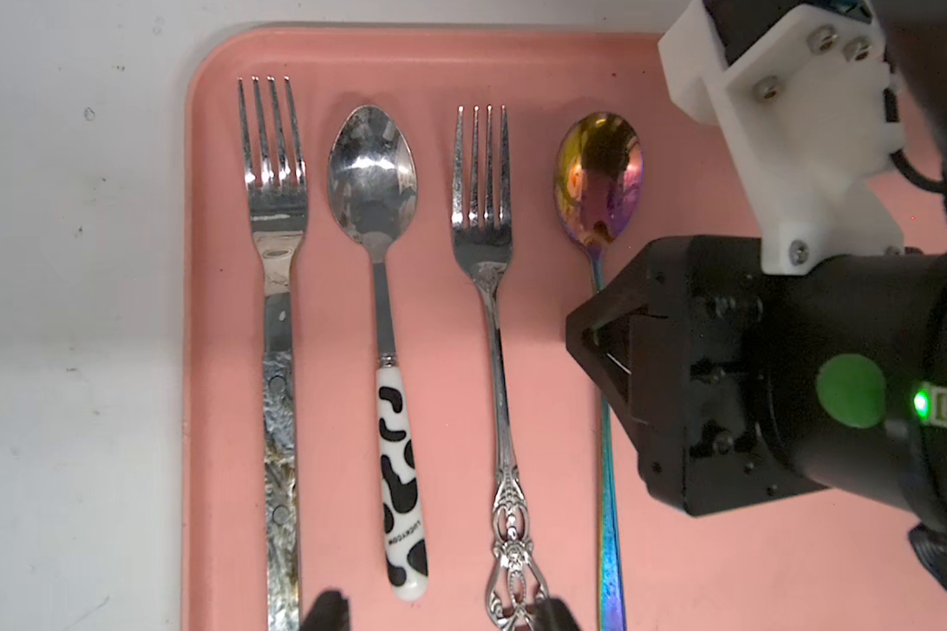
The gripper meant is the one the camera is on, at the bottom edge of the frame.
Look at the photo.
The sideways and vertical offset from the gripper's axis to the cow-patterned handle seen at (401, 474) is 2 centimetres to the left and 7 centimetres down.
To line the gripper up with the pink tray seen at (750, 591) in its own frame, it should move 13 centimetres to the right and 13 centimetres down.
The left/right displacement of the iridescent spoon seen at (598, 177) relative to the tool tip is 6 centimetres to the right.
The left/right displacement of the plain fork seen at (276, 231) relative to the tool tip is 7 centimetres to the left.
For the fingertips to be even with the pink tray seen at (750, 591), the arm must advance 11 centimetres.
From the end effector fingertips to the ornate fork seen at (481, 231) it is 18 centimetres.
